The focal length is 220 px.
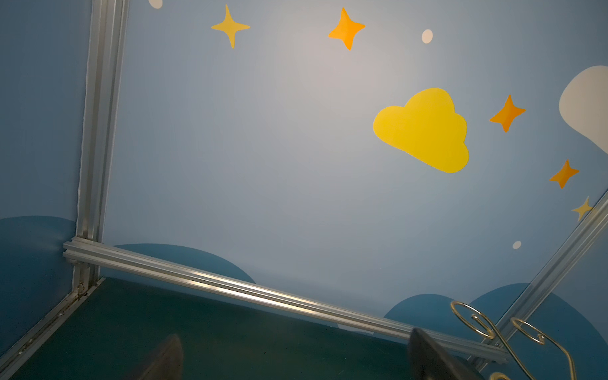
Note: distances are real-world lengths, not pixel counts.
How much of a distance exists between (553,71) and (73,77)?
882mm

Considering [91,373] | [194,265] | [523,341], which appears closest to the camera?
[91,373]

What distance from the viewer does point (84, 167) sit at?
1.289 feet

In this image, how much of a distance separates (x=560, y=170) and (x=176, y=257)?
945 mm

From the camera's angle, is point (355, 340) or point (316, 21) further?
point (355, 340)

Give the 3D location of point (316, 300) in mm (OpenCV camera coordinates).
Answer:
(31, 273, 564)

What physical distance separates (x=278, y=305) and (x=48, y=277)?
0.435 m

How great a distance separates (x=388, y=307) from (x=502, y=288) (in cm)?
36.4

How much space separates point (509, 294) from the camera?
704mm

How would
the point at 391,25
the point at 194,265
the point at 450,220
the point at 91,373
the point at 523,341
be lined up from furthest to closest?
the point at 523,341, the point at 450,220, the point at 194,265, the point at 391,25, the point at 91,373

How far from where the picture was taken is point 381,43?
0.444 meters

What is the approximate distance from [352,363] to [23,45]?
2.547 feet

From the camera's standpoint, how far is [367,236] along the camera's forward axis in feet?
1.835

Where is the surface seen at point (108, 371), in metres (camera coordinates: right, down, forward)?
(-0.314, 0.270, 0.317)

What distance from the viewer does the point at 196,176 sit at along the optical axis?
451 millimetres

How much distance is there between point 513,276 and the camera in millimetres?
682

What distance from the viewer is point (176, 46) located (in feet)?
1.283

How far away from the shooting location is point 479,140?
1.753ft

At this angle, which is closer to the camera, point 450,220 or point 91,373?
point 91,373

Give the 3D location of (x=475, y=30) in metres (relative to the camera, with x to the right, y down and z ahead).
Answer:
(0.315, -0.272, 0.466)

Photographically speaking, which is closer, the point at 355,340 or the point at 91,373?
the point at 91,373

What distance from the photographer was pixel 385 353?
2.002 feet

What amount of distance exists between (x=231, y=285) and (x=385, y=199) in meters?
0.400
